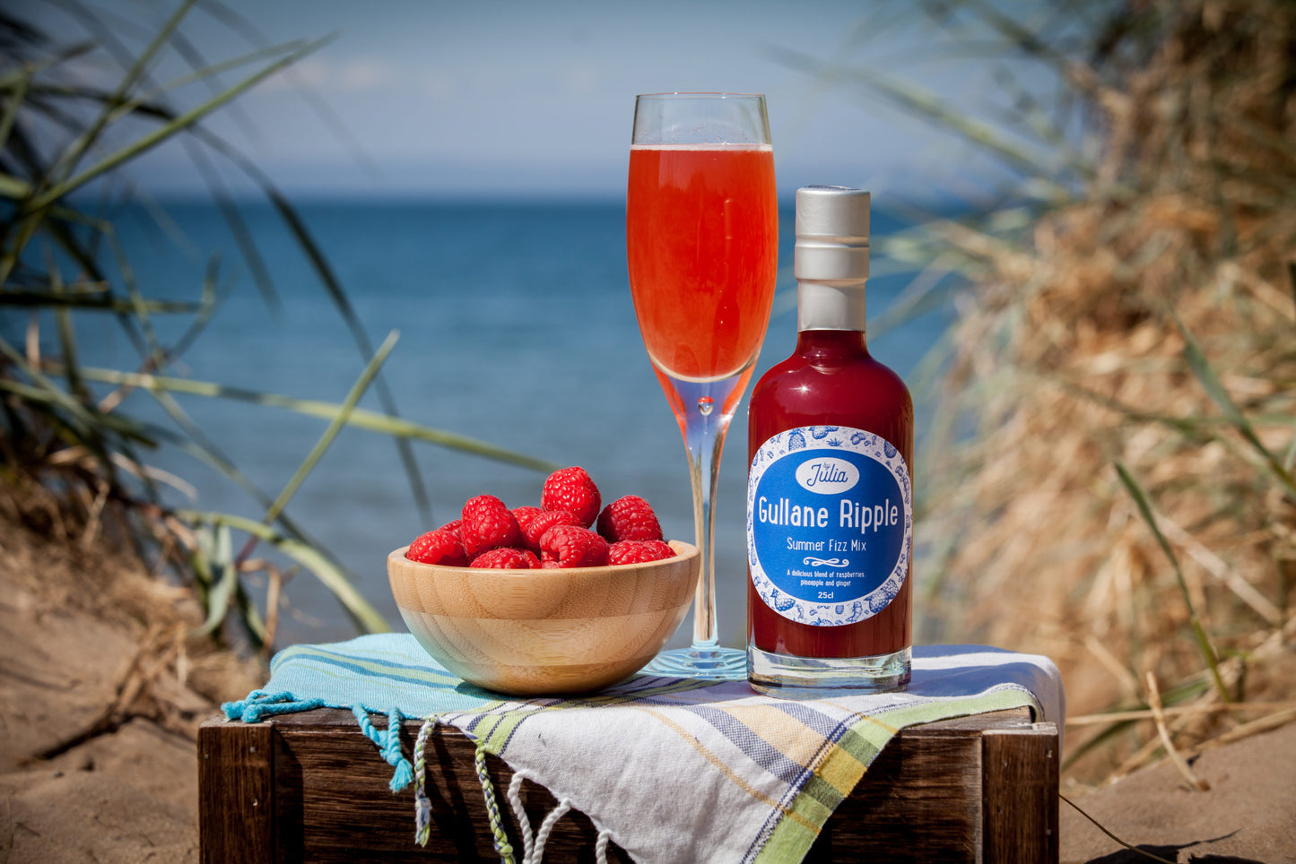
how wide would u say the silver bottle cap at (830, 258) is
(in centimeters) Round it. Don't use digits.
three centimetres
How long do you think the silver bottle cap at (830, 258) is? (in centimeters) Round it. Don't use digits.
five centimetres
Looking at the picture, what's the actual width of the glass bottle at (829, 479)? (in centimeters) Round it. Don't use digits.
six centimetres
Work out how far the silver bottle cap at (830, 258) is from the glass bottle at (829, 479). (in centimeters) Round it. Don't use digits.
eight centimetres
